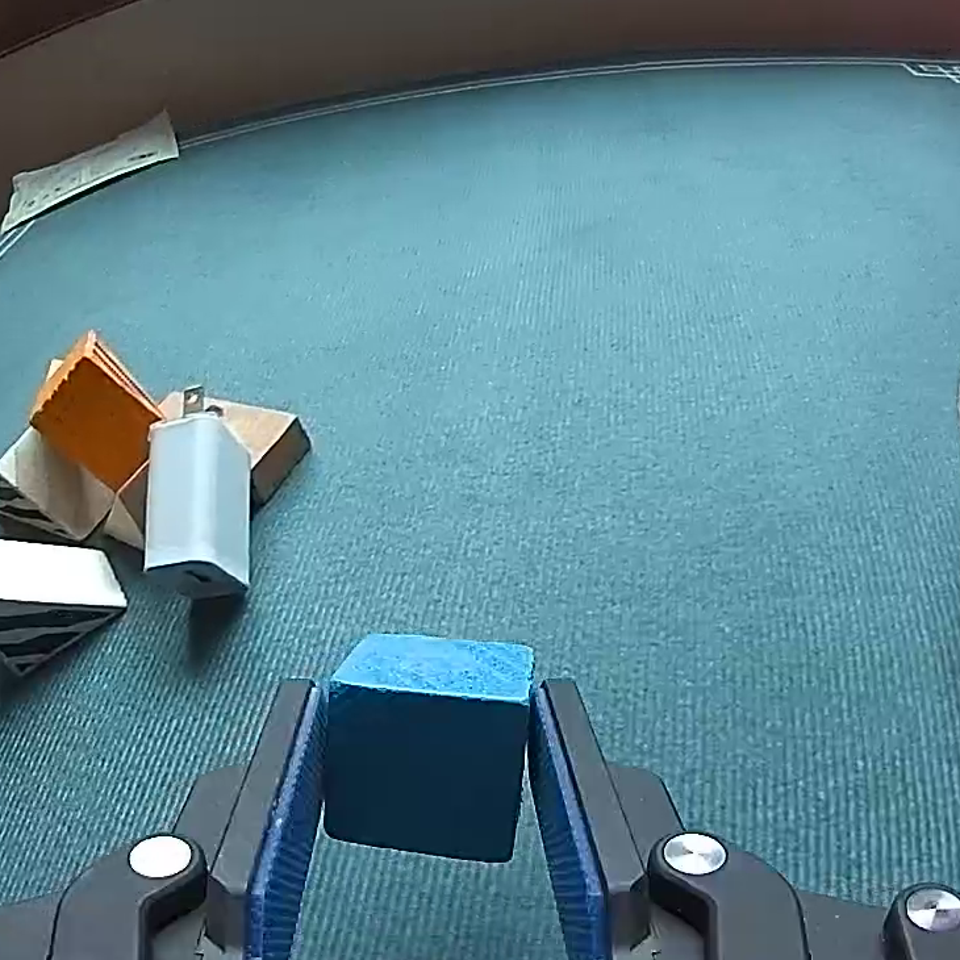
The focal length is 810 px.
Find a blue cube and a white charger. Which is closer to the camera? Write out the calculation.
Blue cube: at (426, 720), depth ≈ 11.3 cm
White charger: at (200, 471), depth ≈ 21.2 cm
Comparison: 11.3 < 21.2
Answer: blue cube
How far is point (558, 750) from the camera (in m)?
0.101
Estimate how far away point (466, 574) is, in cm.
21.5
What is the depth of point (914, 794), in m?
0.142
